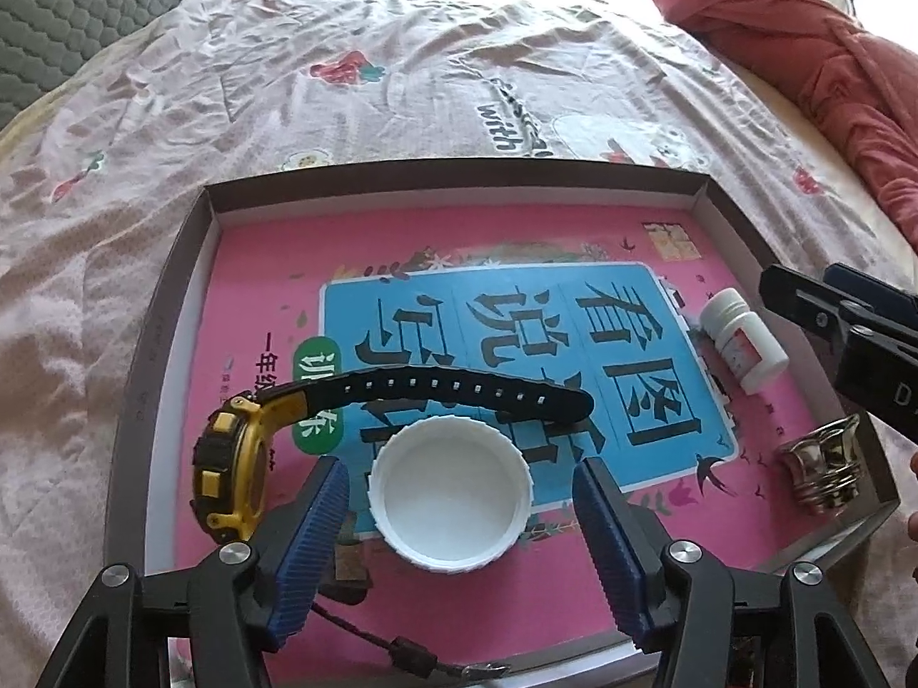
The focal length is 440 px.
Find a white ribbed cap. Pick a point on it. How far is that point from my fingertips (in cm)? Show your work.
Where the fingertips would meet: pixel (464, 465), depth: about 13.1 cm
White ribbed cap: pixel (450, 495), depth: about 13.1 cm
Ahead = object depth - fingertip depth = 13.1 - 13.1 = 0.0 cm
Right of the fingertips: about -0.4 cm
Down from the fingertips: about 1.0 cm
Straight-line distance = sqrt(ahead^2 + right^2 + down^2) = sqrt(0.0^2 + (-0.4)^2 + 1.0^2) = 1.1 cm
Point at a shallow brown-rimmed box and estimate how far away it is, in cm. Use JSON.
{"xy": [450, 175], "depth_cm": 21.6}
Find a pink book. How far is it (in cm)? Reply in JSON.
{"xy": [257, 288], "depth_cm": 18.6}
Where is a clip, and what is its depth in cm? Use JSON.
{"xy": [415, 654], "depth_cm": 9.7}
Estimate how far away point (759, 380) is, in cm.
16.5
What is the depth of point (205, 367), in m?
0.16
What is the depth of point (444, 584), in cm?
12.7
